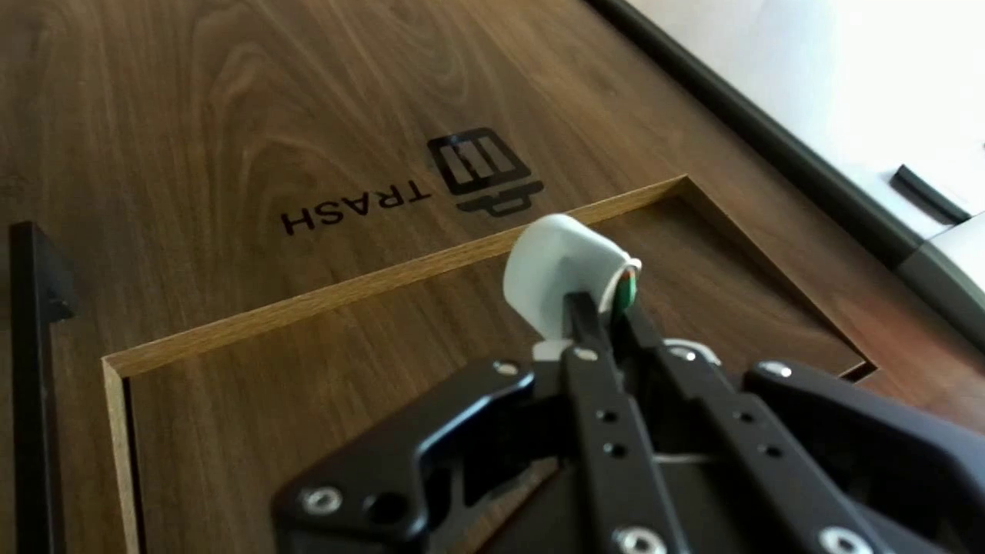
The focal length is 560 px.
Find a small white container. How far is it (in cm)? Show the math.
Location: (559, 269)
Edge pixels: (535, 328), (600, 234)
Size in pixels = sqrt((600 - 535)^2 + (328 - 234)^2) = 114 px
Actual size: about 3.5 cm
Distance = focal length * actual size / size in pixels = 560 * 3.5 / 114 = 17.2 cm
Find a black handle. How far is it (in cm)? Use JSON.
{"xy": [35, 369], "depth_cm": 20.7}
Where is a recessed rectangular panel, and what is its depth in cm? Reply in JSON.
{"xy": [292, 385], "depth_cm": 26.2}
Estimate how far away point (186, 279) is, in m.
0.277
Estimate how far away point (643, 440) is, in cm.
9.2
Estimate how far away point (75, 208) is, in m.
0.296
